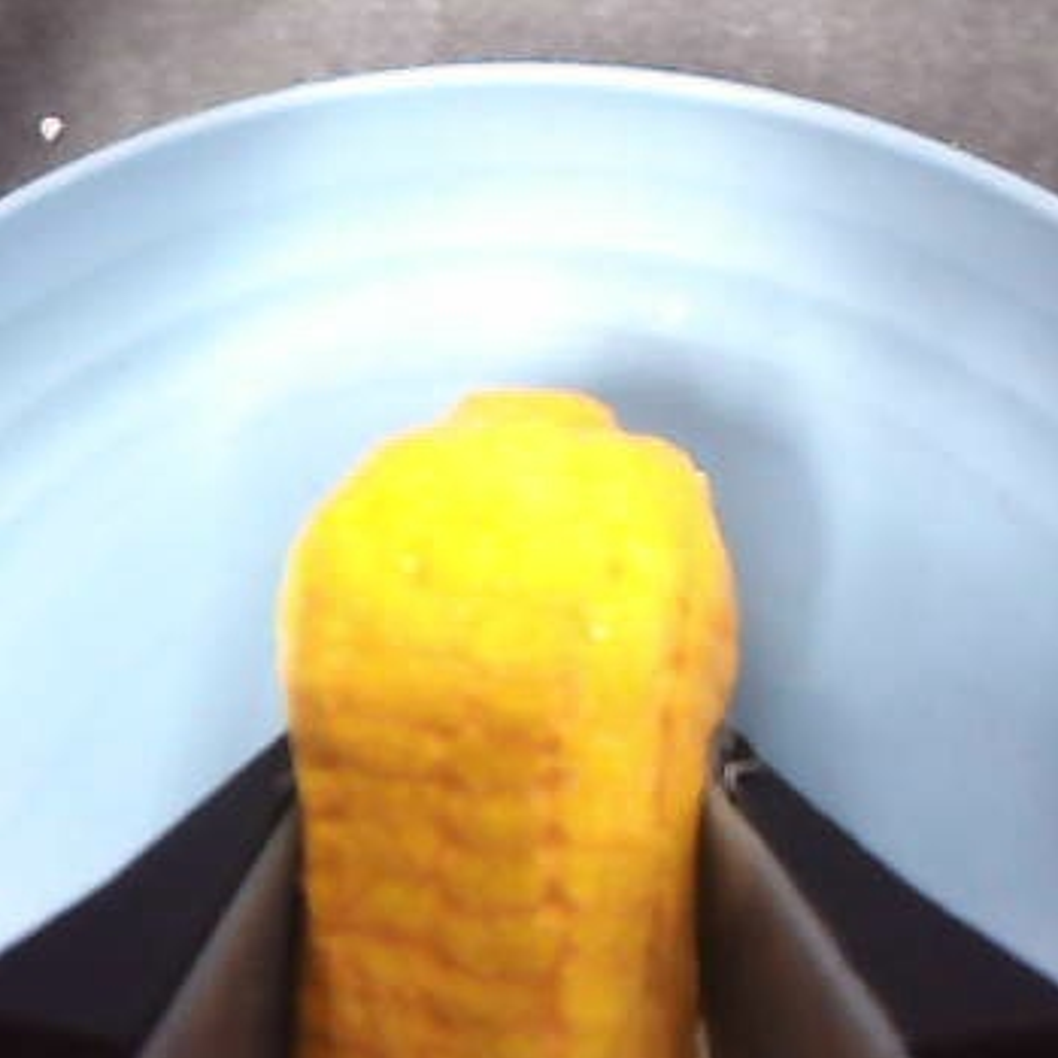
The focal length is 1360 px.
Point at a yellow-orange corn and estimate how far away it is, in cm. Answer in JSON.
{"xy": [504, 607], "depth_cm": 10.2}
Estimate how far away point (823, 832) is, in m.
0.107
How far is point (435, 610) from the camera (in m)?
0.103
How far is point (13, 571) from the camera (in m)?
0.156
